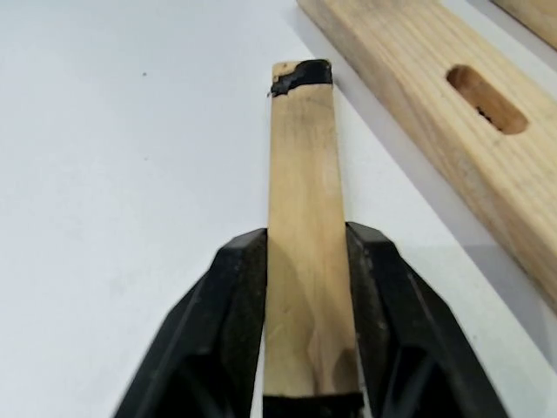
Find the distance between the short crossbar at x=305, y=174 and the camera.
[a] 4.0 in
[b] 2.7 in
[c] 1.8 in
[a]
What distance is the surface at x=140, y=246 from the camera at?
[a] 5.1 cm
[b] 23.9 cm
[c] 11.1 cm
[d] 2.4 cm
[c]
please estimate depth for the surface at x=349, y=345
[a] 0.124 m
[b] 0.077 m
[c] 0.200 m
[b]
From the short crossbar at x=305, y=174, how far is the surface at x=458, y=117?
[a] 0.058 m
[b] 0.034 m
[a]
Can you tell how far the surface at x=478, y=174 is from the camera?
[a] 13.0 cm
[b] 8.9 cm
[b]
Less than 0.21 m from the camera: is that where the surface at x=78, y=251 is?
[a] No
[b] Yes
[b]
